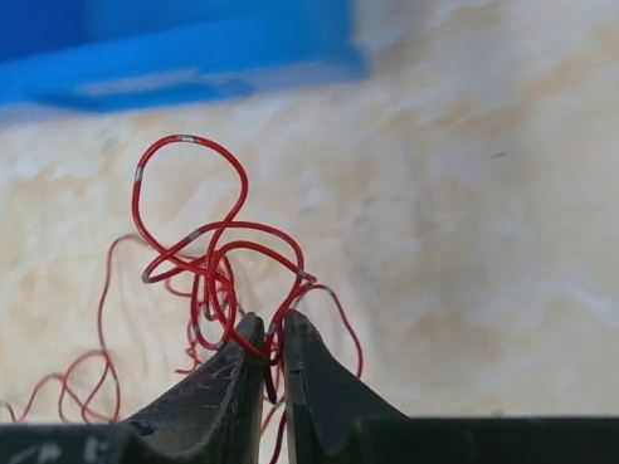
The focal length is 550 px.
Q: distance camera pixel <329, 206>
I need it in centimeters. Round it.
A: 20
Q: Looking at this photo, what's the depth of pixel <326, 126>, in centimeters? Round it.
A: 20
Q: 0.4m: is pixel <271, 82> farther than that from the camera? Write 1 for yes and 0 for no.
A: 0
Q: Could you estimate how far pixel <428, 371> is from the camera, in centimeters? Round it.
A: 19
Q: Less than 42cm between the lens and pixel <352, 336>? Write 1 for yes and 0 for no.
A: 1
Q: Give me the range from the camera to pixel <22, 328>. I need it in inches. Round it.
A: 11
